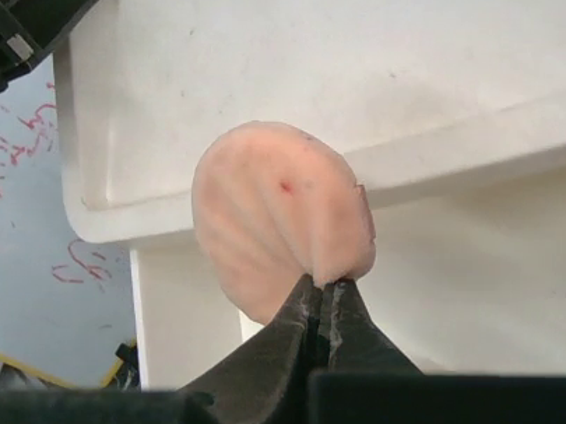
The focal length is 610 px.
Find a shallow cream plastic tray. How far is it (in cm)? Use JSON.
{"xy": [460, 18], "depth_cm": 20.5}
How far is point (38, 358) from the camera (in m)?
0.569
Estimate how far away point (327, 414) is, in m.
0.034
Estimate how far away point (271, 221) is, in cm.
14.2
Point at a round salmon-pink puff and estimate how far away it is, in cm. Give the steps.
Position in the image: (278, 200)
Opposite edges: (236, 128), (309, 273)
Size in pixels = sqrt((309 - 236)^2 + (273 - 128)^2) = 162 px
Real size: about 3.8 cm
Depth = focal length * real size / size in pixels = 610 * 3.8 / 162 = 14.3 cm
